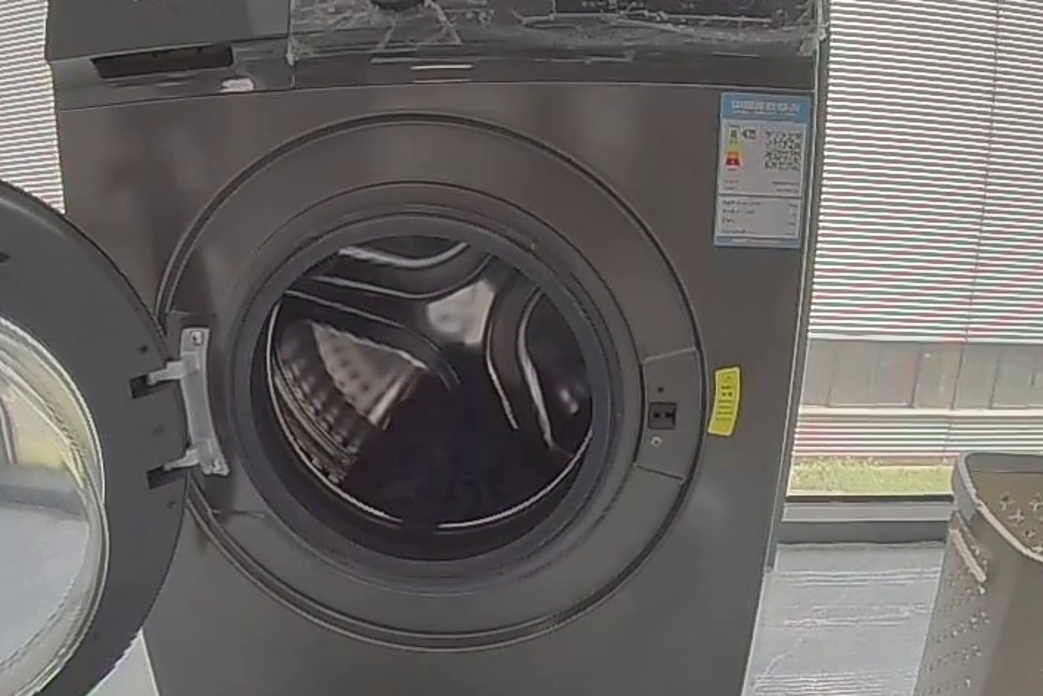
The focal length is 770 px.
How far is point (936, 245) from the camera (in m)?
1.12
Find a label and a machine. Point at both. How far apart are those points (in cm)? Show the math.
Label: at (765, 126), depth ~ 50.9 cm
Machine: at (461, 204), depth ~ 55.4 cm
Gap across the image ~ 22.0 cm
Depth gap = 55.4 - 50.9 = 4.5 cm
Straight-line distance = sqrt(gap across the image**2 + depth gap**2) = sqrt(22.0**2 + 4.5**2) = 22.5 cm
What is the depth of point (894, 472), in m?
1.29
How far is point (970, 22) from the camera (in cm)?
99.5
